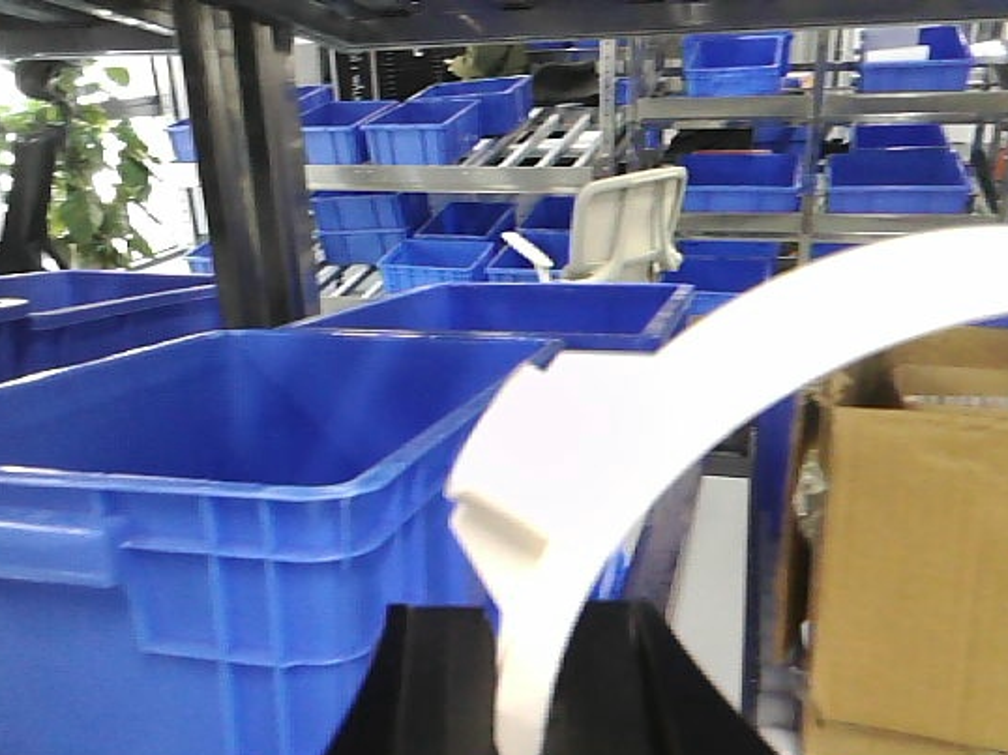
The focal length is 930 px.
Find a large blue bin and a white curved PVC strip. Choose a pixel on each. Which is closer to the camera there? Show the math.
Large blue bin: at (587, 317), depth: about 118.1 cm
White curved PVC strip: at (579, 444), depth: about 10.6 cm
Compare the depths: 10.6 < 118.1
Answer: white curved PVC strip
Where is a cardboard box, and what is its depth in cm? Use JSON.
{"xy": [954, 585], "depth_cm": 42.5}
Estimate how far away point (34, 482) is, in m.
0.401
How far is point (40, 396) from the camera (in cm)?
61.3
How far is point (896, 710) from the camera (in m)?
0.444
